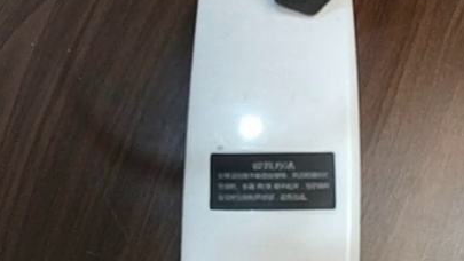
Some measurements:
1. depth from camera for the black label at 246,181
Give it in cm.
About 11.2 cm
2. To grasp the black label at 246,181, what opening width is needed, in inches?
About 0.6 in
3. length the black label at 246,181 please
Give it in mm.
About 36 mm
